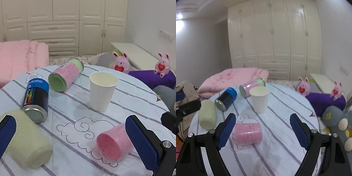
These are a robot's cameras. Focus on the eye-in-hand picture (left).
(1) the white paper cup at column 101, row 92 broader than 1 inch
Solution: Yes
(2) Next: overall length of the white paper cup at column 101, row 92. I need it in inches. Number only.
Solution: 4
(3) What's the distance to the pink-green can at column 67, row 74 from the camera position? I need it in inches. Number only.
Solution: 16
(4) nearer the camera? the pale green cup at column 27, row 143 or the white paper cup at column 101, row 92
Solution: pale green cup
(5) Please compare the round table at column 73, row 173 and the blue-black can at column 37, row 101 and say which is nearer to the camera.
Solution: round table
